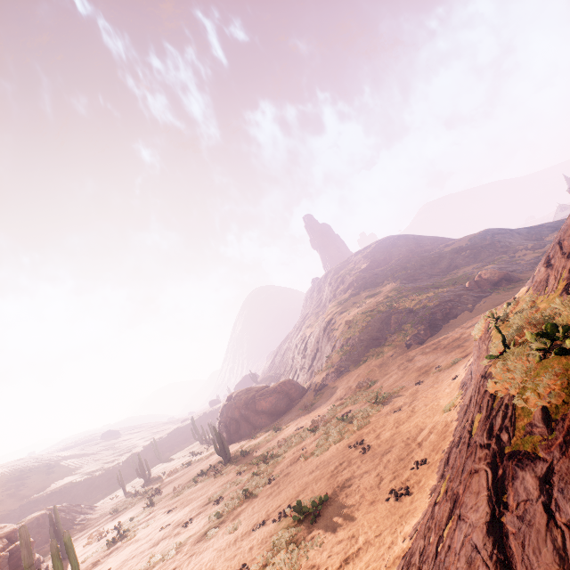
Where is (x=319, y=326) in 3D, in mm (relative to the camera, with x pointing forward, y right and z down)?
(56875, 6843, 8265)

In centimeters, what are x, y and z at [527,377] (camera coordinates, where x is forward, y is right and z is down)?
(400, 341, 130)

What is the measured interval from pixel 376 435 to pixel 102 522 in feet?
97.1

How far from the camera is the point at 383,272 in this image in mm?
63219

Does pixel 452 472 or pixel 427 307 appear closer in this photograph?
pixel 452 472

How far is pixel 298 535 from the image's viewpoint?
8.40m

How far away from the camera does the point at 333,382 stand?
30.5 m

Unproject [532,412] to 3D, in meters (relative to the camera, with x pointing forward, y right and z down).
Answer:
(3.69, 3.20, 1.66)

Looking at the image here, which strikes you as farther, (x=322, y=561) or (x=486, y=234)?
(x=486, y=234)

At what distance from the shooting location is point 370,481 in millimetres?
9273

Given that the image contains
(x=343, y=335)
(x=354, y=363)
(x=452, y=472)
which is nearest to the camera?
(x=452, y=472)

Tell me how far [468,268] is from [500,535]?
5449 cm

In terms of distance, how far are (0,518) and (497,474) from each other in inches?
2861

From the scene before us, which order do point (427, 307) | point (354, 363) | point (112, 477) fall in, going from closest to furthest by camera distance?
point (354, 363)
point (427, 307)
point (112, 477)

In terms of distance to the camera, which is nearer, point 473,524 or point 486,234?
point 473,524

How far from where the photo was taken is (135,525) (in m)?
18.9

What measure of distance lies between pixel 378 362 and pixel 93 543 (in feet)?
86.8

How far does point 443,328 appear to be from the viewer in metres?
30.3

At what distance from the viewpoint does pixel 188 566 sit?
10.0 meters

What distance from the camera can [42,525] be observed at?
2844 centimetres

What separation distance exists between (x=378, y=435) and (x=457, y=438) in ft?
18.2

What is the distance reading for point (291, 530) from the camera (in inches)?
345

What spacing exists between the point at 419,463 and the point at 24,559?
12894mm
